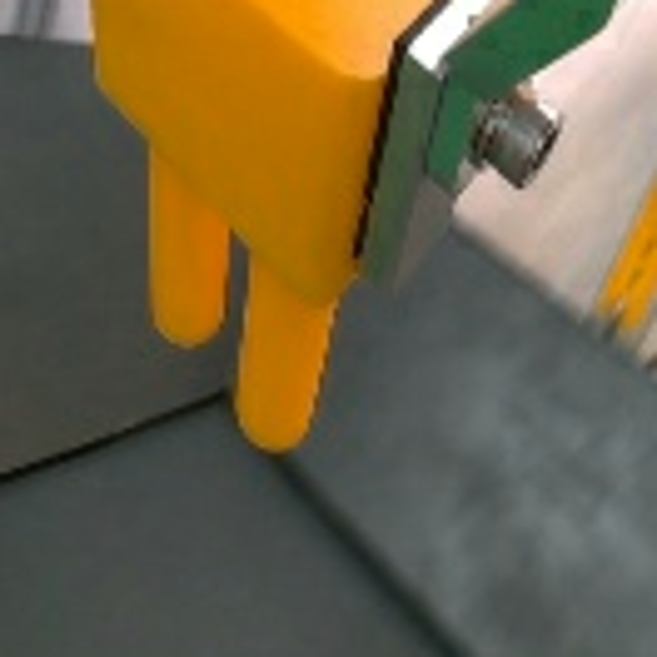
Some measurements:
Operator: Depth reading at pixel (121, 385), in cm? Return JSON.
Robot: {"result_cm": 52.7}
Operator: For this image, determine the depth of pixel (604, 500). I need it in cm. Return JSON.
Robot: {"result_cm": 55.7}
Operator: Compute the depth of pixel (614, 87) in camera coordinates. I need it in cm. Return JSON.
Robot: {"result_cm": 66.3}
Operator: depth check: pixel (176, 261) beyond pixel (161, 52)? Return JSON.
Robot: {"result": true}
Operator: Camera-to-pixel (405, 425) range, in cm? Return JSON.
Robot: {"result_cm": 58.9}
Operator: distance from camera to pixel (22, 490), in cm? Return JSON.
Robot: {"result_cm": 45.7}
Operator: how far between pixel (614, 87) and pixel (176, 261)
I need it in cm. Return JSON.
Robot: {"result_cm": 57.3}
